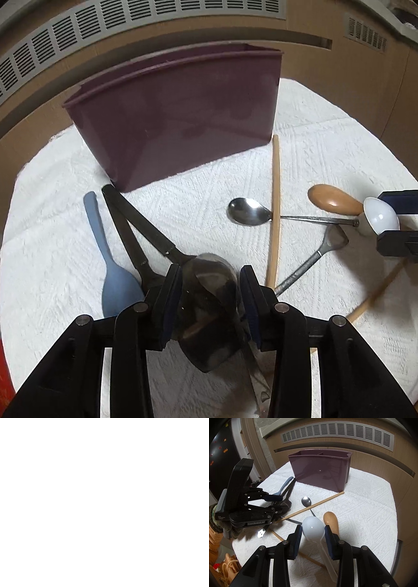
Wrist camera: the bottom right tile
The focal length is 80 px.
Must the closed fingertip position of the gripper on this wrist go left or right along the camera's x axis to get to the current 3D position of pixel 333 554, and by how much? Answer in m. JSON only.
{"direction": "right", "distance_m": 0.018}

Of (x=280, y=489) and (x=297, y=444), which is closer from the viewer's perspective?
(x=280, y=489)

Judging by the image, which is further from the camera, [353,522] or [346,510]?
[346,510]

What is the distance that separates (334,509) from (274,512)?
141mm

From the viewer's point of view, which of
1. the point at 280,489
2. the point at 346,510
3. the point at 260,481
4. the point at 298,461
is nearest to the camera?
the point at 346,510

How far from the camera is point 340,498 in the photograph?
0.21 metres

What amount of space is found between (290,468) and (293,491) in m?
0.20

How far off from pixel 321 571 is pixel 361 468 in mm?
387

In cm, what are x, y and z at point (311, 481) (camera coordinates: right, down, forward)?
(-0.4, -7.9, 24.3)

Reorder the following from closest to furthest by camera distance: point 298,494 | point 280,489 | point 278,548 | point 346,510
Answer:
point 278,548 → point 346,510 → point 298,494 → point 280,489

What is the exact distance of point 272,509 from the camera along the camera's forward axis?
15.4 centimetres

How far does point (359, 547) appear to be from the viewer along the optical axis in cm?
12.5

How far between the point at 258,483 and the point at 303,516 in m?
1.67

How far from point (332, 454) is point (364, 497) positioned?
0.530 feet

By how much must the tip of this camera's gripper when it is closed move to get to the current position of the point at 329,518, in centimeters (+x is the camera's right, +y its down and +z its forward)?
(3.4, -0.9, 4.0)

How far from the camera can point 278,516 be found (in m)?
0.20

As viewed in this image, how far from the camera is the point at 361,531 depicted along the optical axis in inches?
5.67

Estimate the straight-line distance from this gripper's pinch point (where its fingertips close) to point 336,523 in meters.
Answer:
0.06

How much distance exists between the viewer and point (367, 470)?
267 millimetres

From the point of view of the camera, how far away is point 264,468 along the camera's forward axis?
520 mm

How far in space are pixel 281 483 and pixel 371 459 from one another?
387 millimetres

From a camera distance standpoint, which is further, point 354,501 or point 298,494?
point 298,494

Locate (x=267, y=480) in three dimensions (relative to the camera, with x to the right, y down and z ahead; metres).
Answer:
(-0.236, -0.138, 0.359)

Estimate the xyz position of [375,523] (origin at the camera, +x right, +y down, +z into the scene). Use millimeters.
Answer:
(147, 42, 146)

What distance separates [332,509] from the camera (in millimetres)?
192

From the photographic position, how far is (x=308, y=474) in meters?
0.23

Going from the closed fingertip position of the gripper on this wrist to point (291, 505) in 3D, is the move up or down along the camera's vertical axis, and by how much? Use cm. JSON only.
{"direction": "up", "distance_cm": 3.8}
